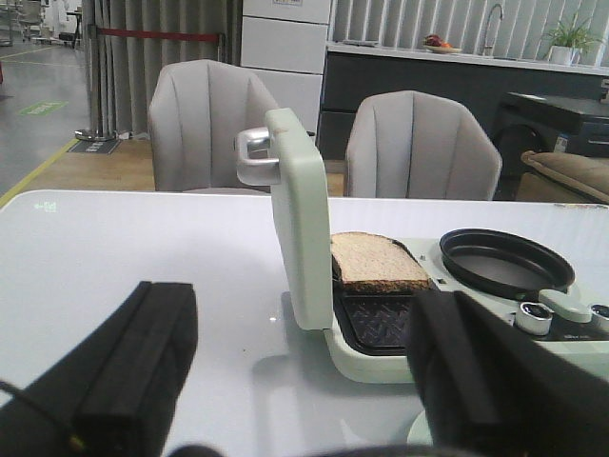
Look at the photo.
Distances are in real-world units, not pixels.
Operator: Measure the straight-line distance from the point at (267,340) to the point at (356,147).
Robot: about 91 centimeters
Operator: Measure the straight-line distance from the point at (186,217) to the point at (367,122).
Robot: about 76 centimeters
Operator: Measure the straight-line distance from the point at (295,20) to the point at (192,185).
Robot: about 177 centimeters
Operator: Which sits closer to the camera, the point at (186,217) or the point at (257,116), in this frame?
Robot: the point at (186,217)
Operator: Is the distance from the camera to the point at (356,147) greater than the distance to the point at (295,20)? Reply YES or NO.
Robot: NO
Operator: From where this photo was taken, how far away is the point at (267,340)?
Robot: about 53 centimeters
Operator: Determine whether the point at (367,122) is positioned at a distance of less than 90 centimeters from the camera. Reply YES or NO.
Robot: NO
Operator: Would you say the point at (192,185) lies more than 80 centimeters from where the camera is? Reply YES or NO.
Robot: YES
